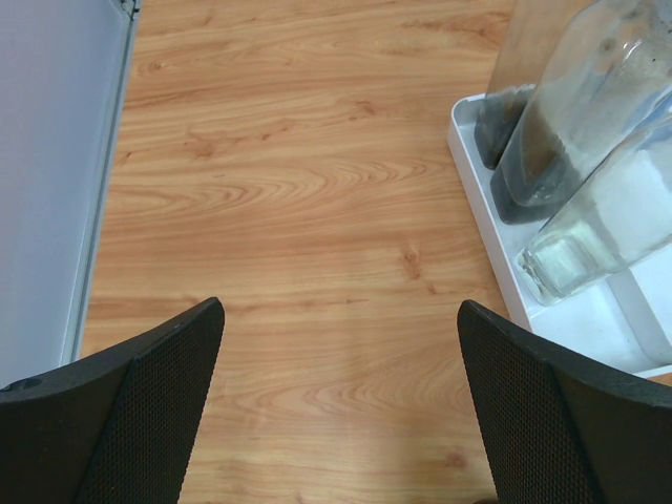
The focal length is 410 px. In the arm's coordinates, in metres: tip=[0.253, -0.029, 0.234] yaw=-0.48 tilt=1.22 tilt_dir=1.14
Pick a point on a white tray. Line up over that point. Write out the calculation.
White tray: at (616, 322)
Spot straight below the gripper: (374, 367)
Offset right in the picture ≈ 0.206 m
Offset up in the picture ≈ 0.035 m
Picture right, in the arm's axes = (cos(yaw), sin(yaw)) = (cos(-0.48), sin(-0.48)) = (0.887, -0.462)
Picture up, in the arm's axes = (-sin(yaw), cos(yaw)) = (0.462, 0.887)
Move = offset right × picture right + offset up × picture up = 0.206 × (0.887, -0.462) + 0.035 × (0.462, 0.887) = (0.199, -0.064) m
Target = tip + move = (0.253, -0.029) + (0.199, -0.064) = (0.452, -0.093) m
Distance to move = √(0.199² + (-0.064)²) = 0.209 m
Lined up before the move (within 0.02 m)? 0.209 ≥ 0.02, so no
